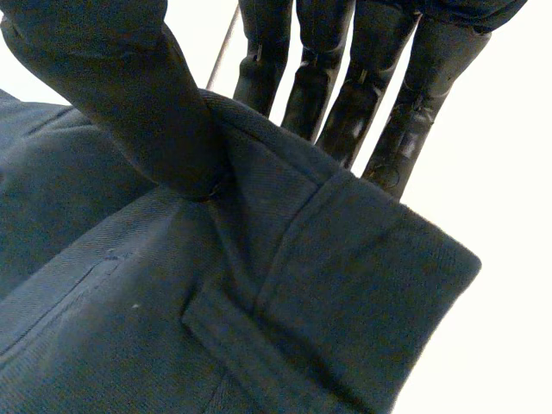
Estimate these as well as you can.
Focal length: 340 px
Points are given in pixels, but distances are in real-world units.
Operator: What's the length of the vector from the spot at pixel (408, 398) to the spot at pixel (506, 116)? A rough figure will do. Spell it out.
Robot: Forty centimetres.
Operator: Estimate the camera's range to the spot at pixel (506, 116). A rough figure will do. Spell it out.
Robot: Forty-five centimetres.
Operator: Tell me if the spot at pixel (490, 88) is nearer to the camera than 30 centimetres. (yes/no)
Robot: No.
Operator: Determine whether the spot at pixel (528, 71) is positioned at a distance of less than 20 centimetres from the camera. (yes/no)
Robot: No.
Operator: the depth at the spot at pixel (436, 381)? A rough figure will do. Spell it out.
Robot: Forty-five centimetres.
